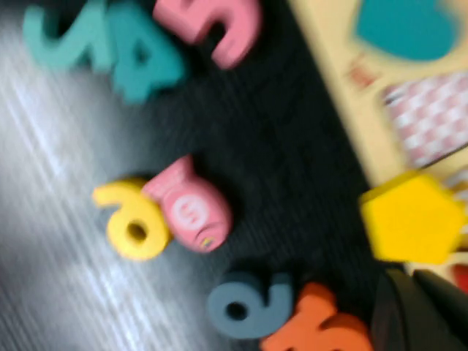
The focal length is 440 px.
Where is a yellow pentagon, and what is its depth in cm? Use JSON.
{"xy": [413, 217], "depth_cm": 16.6}
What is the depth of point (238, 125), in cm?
18.1
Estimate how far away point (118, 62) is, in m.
0.173
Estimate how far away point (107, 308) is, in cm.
21.6
